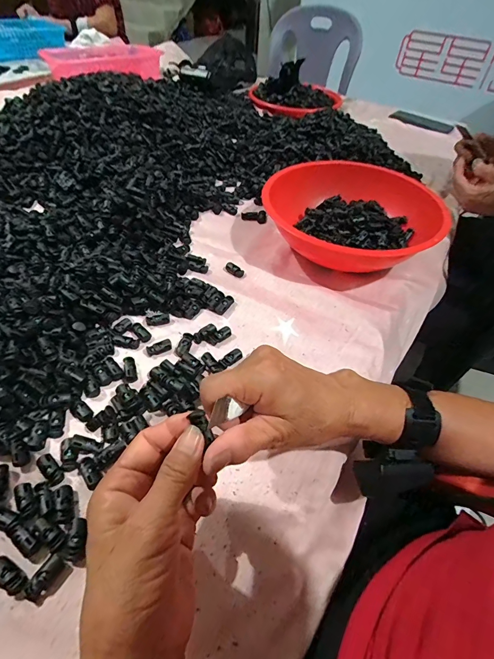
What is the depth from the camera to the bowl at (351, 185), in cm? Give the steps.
Opposite edges: (268, 216), (452, 216)
Physical size parallel to the image plane ≈ 27.3 cm
Size in the image = 452 − 268 = 184 px
Focal length ≈ 350 px
Depth = focal length × physical size / size in the image = 350 × 27.3 / 184 = 51.9 cm
